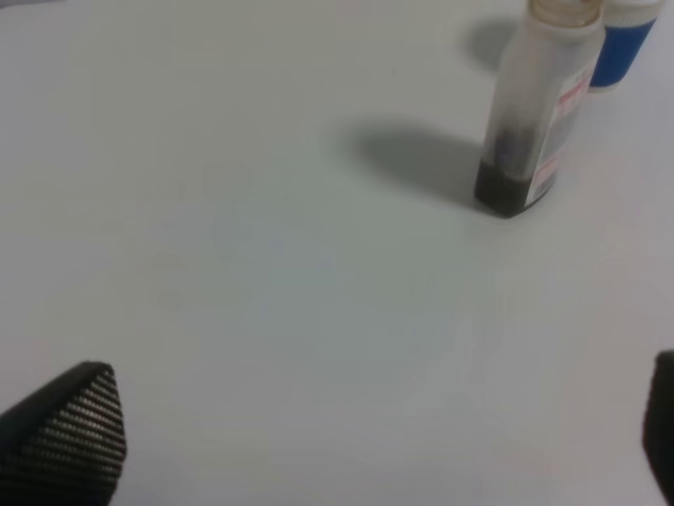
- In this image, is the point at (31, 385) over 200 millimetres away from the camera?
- yep
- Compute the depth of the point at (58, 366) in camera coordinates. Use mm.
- About 352 millimetres.
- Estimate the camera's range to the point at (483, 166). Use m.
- That's 0.41 metres.
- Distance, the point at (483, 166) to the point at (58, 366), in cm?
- About 28 centimetres, straight-line.
